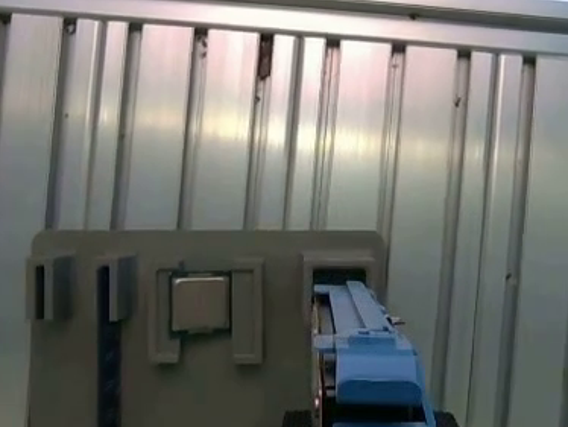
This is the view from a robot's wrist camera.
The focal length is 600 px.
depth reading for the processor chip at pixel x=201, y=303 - 34.8 cm
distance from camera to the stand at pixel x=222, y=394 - 35.5 cm
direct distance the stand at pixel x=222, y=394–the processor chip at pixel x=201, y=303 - 5.6 cm
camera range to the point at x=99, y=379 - 33.7 cm
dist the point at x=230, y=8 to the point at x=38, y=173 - 15.2 cm
